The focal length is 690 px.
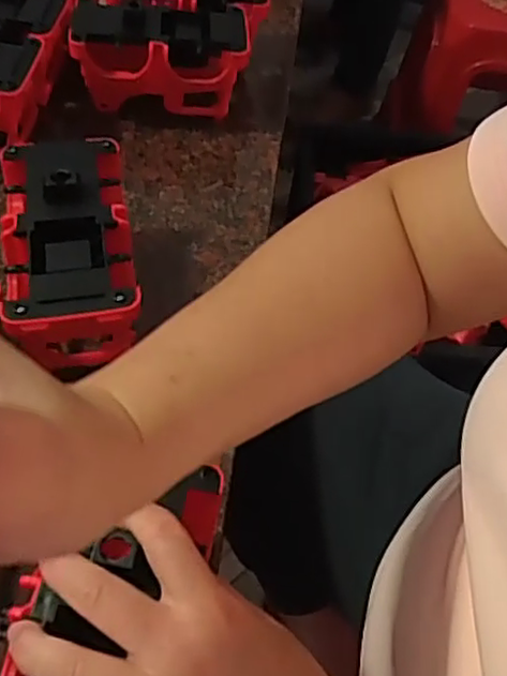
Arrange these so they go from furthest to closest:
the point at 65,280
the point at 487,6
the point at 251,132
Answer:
1. the point at 487,6
2. the point at 251,132
3. the point at 65,280

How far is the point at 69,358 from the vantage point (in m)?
0.469

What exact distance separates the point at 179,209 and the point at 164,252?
0.047m

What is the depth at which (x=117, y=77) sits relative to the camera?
0.580 meters

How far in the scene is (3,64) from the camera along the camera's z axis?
0.556 m

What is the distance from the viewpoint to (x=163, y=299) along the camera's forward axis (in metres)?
0.532

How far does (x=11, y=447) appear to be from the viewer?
0.130 m

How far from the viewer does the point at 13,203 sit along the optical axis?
476 mm

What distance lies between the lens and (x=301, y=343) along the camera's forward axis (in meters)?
0.266

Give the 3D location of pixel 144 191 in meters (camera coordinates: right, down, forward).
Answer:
(-0.094, -0.126, 0.579)

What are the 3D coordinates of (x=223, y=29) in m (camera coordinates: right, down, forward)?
(-0.027, -0.274, 0.582)

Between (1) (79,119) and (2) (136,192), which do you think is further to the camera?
(1) (79,119)

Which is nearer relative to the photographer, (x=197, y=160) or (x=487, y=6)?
(x=197, y=160)

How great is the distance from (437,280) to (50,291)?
224mm

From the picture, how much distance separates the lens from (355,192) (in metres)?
0.333

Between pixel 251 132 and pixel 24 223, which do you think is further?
pixel 251 132

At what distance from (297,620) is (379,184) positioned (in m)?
0.471

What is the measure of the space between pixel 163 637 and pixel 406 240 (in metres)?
0.192

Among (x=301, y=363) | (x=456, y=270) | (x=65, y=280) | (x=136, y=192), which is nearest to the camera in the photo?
(x=301, y=363)

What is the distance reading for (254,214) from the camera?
0.580 meters

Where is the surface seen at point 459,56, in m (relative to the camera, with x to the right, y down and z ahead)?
(0.365, -0.498, 1.158)

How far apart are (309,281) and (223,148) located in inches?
15.05

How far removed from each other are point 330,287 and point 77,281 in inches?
7.60
